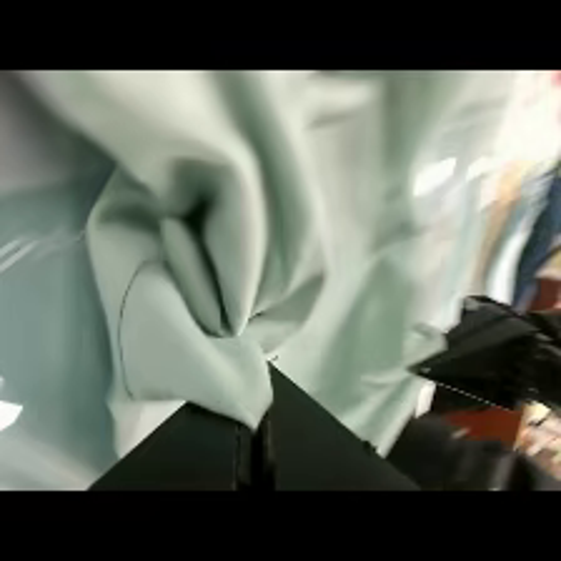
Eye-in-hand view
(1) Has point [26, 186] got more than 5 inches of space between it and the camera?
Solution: Yep
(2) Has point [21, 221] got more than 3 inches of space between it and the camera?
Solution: Yep
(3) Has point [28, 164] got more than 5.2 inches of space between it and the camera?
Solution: Yep
